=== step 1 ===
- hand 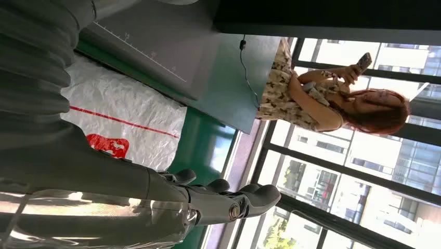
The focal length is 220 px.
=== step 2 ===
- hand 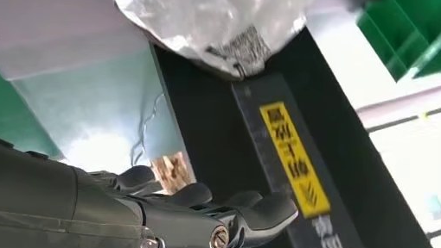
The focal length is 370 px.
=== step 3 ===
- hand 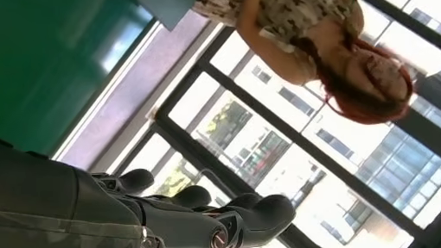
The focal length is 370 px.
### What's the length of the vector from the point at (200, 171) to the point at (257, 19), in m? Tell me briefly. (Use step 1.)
Roughly 0.435 m.

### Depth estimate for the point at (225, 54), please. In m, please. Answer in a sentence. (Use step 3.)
It's 2.880 m away.

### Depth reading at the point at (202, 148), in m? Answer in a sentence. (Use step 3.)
I'd estimate 2.832 m.

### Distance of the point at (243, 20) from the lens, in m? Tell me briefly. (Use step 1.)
About 0.401 m.

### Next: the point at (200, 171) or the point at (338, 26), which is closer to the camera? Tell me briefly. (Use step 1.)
Going with the point at (338, 26).

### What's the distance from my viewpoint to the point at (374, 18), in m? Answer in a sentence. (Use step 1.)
The depth is 0.303 m.

